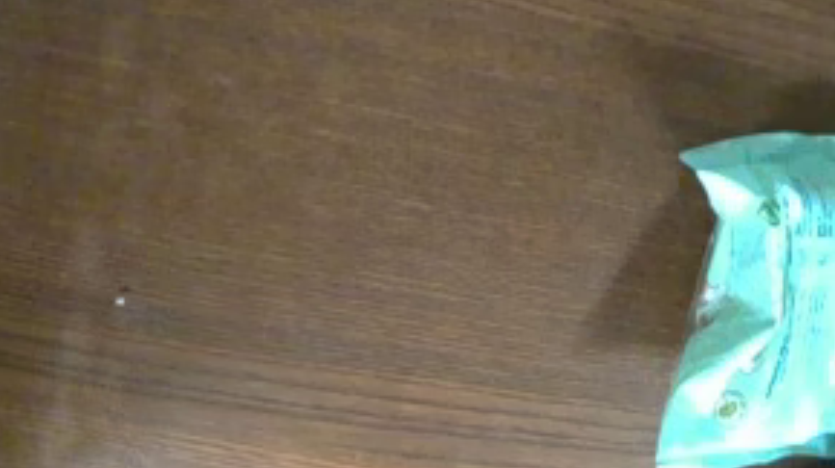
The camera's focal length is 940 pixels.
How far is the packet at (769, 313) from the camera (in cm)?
32.0
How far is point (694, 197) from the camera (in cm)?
34.5
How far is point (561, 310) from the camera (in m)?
0.351
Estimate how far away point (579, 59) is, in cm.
33.5
